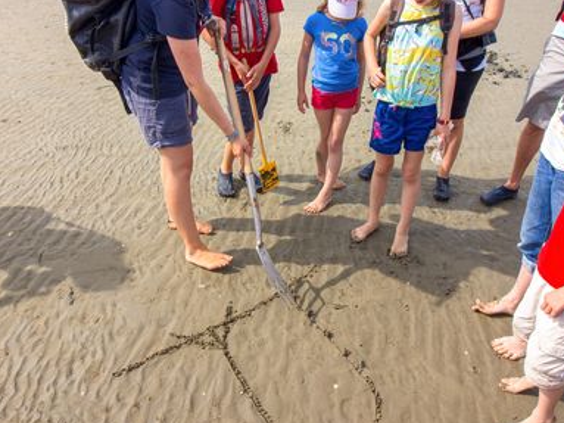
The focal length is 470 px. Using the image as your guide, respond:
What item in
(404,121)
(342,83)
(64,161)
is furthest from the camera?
(64,161)

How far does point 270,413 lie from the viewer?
282cm

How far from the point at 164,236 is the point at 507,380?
9.40ft

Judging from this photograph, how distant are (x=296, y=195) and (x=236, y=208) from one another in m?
0.66

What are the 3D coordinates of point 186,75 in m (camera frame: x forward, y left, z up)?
(2.79, 0.57, 0.81)

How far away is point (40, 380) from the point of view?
301 cm

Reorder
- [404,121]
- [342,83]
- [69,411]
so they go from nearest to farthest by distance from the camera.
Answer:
[69,411], [404,121], [342,83]

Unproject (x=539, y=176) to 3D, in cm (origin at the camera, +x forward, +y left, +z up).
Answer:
(274, -153, 21)

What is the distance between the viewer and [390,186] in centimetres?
498

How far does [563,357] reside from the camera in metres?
2.24

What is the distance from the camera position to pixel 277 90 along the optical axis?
24.6 ft

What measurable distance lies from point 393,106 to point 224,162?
75.9 inches

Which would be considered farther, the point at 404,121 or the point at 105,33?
the point at 404,121

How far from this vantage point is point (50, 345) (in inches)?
127

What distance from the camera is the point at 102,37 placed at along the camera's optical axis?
114 inches

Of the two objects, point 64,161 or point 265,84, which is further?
point 64,161

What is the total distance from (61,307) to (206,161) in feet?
7.92

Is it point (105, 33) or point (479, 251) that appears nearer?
point (105, 33)

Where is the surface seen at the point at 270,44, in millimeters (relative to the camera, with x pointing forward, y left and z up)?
(3987, 99, 1434)

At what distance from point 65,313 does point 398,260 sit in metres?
2.58

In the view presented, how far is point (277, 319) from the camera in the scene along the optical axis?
11.2 ft

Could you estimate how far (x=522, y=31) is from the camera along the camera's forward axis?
11.2 m

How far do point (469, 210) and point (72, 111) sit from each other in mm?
5348
